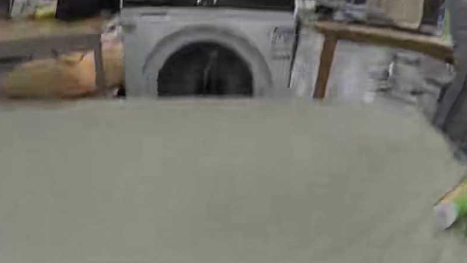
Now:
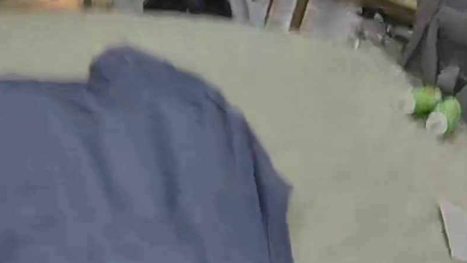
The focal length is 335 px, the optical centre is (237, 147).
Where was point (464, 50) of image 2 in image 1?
out of view
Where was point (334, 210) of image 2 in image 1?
out of view
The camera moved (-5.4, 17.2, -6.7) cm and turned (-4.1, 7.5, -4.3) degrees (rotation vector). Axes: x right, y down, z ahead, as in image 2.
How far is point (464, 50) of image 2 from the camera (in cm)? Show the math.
In image 1: out of view, so can't triangulate
Depth by eye ~ 78.6 cm
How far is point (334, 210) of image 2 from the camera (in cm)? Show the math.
In image 1: out of view, so can't triangulate
Depth by eye ~ 32.2 cm
